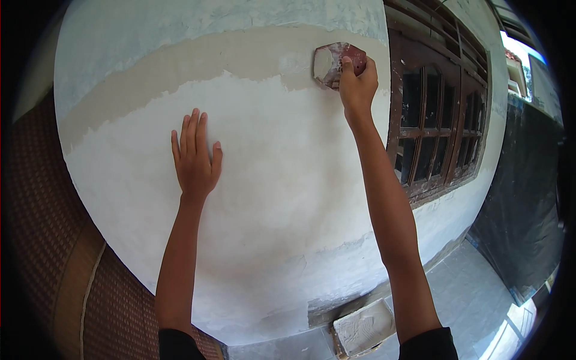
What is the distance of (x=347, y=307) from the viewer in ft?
3.40

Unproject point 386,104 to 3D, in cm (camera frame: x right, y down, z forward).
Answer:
(24.9, -20.4, 38.5)

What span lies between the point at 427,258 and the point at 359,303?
2.194ft

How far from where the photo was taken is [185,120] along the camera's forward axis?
293 millimetres

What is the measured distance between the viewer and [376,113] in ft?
1.30

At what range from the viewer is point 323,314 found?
984 mm

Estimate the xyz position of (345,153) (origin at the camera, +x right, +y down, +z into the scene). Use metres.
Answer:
(0.139, -0.075, 0.424)

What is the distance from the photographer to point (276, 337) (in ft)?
3.49

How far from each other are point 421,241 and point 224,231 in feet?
3.50

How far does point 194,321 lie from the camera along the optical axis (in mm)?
696

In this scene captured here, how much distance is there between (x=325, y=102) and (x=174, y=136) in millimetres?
312

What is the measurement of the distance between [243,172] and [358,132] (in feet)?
0.78

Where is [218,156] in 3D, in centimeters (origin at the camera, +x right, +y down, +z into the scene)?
(-13.3, -5.5, 33.5)

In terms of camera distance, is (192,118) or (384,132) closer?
(192,118)

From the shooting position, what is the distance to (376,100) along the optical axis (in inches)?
14.96

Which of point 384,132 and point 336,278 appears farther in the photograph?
point 336,278

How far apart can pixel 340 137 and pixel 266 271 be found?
18.75 inches

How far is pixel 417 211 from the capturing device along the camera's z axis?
64.4 centimetres

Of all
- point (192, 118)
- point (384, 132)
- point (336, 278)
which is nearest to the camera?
point (192, 118)

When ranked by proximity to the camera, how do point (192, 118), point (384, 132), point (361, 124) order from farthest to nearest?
point (384, 132), point (192, 118), point (361, 124)

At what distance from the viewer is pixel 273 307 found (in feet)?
2.45

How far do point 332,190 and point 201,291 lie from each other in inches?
23.90
